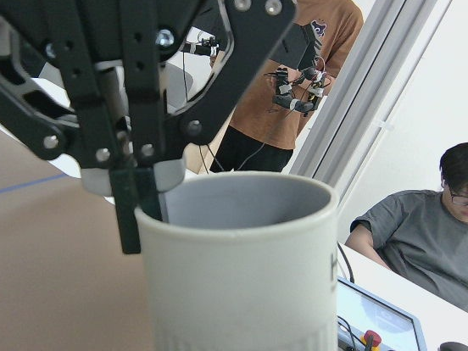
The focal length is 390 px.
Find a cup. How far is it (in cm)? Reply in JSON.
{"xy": [241, 261], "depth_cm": 11.8}
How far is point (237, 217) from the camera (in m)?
0.185
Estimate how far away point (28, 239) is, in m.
0.533
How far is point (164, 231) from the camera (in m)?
0.126
